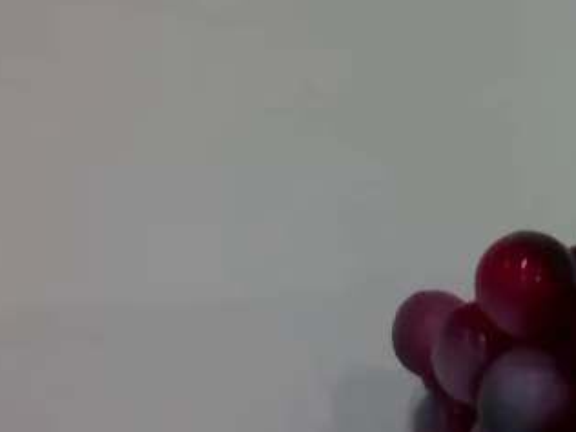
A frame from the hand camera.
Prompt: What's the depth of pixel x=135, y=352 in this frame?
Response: 26.7 centimeters or so.

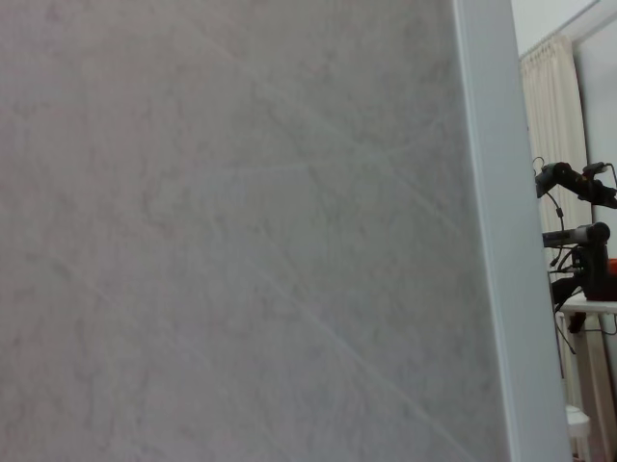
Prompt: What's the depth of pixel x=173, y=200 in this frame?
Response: 52.9 centimeters or so.

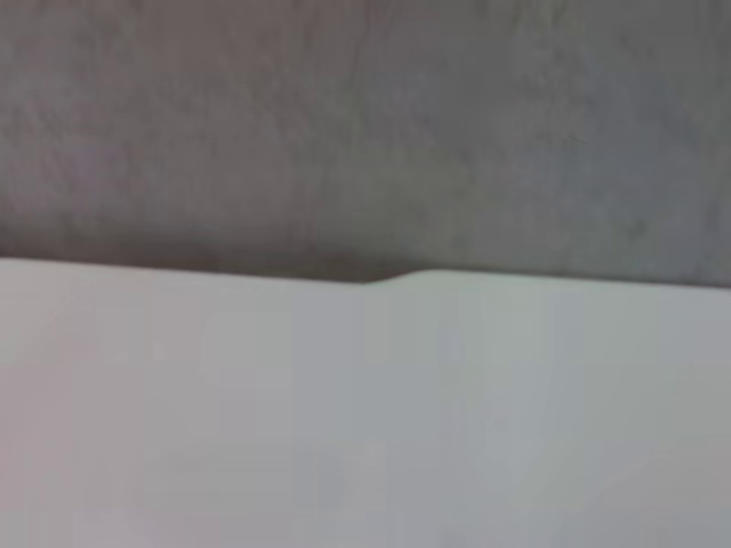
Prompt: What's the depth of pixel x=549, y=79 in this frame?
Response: 41.1 centimeters or so.

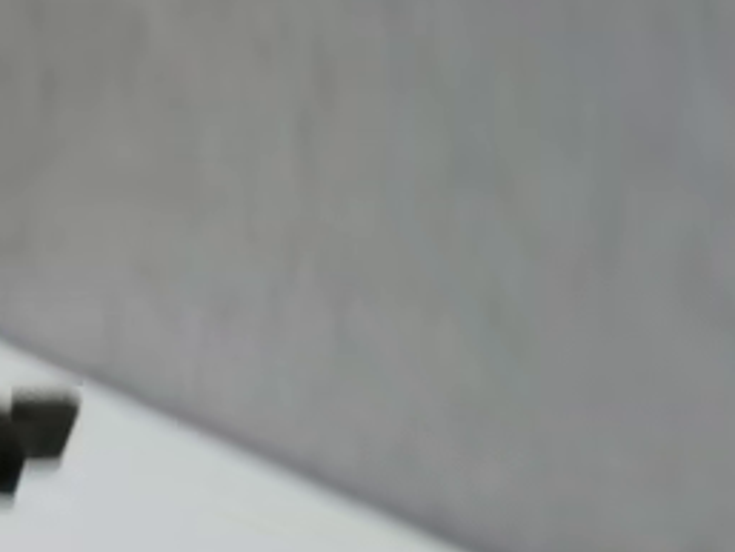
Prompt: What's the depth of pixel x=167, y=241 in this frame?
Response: 79.4 centimeters or so.

